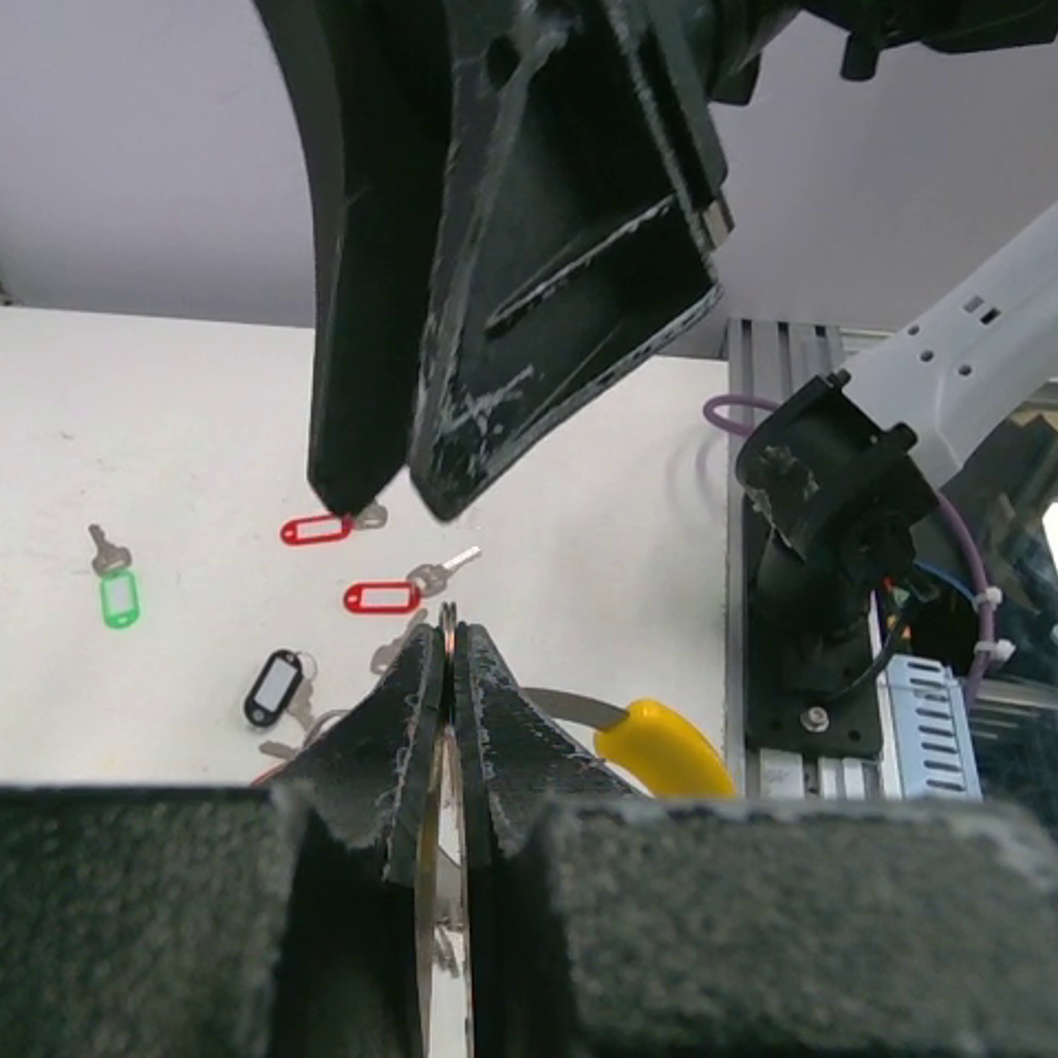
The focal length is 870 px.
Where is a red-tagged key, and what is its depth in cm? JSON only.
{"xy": [373, 596], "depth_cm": 54.3}
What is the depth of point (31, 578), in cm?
57.0
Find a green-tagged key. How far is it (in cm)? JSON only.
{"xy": [117, 585], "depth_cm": 56.2}
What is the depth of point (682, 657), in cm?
50.0
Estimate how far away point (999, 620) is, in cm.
50.8
